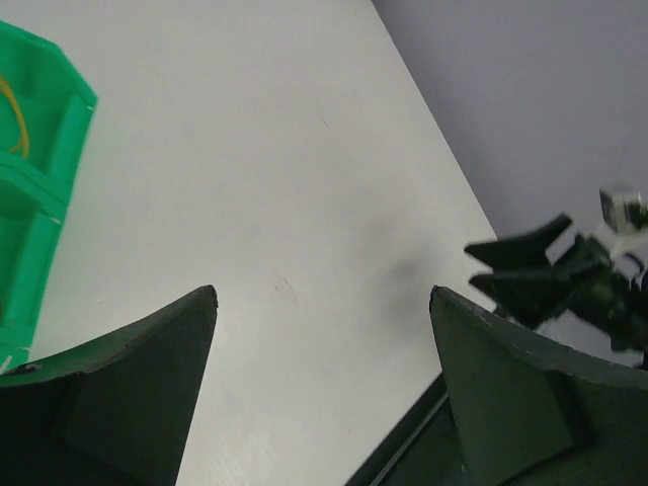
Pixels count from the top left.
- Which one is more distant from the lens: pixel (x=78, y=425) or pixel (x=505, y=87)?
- Pixel (x=505, y=87).
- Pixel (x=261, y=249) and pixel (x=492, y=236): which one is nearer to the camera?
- Pixel (x=261, y=249).
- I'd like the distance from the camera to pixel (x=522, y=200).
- Approximately 79.1cm.
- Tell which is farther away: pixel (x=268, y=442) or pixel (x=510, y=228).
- Pixel (x=510, y=228).
